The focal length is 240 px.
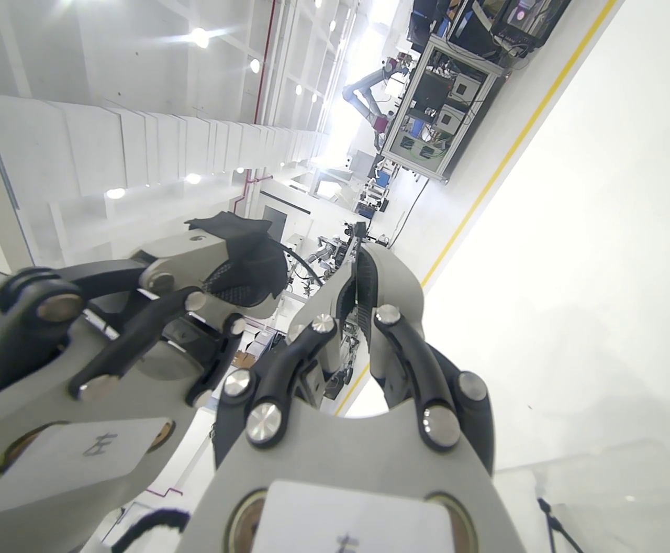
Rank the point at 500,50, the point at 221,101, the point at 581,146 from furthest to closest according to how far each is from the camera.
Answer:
1. the point at 221,101
2. the point at 500,50
3. the point at 581,146

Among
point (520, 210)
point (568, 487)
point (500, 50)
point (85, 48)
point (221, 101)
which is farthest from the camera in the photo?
point (221, 101)

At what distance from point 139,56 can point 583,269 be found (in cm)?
574.1

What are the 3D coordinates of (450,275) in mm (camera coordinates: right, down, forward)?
(159, 28, 390)

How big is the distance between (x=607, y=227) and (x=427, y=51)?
10.285ft

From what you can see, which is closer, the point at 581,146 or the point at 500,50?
the point at 581,146

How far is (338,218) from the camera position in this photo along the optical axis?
24.611 ft

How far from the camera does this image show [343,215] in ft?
24.431

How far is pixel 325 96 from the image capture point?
7213mm

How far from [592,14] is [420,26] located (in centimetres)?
176.6

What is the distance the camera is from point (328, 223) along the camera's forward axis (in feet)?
24.928

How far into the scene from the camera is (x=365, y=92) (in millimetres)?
3162

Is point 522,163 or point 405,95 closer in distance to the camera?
point 522,163

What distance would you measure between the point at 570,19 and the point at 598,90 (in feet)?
8.252

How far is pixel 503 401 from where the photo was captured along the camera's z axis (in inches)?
7.89

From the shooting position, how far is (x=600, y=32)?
1.323 metres

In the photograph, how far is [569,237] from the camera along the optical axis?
207 mm

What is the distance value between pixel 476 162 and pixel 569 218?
8.261 ft

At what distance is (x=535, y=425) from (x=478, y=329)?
108 mm

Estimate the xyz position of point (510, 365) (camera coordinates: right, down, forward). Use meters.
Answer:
(0.139, 0.096, 0.209)

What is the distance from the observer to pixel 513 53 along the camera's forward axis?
2223 millimetres

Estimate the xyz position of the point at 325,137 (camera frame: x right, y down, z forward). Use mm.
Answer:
(-975, -3942, 7539)

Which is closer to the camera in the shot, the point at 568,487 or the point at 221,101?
the point at 568,487
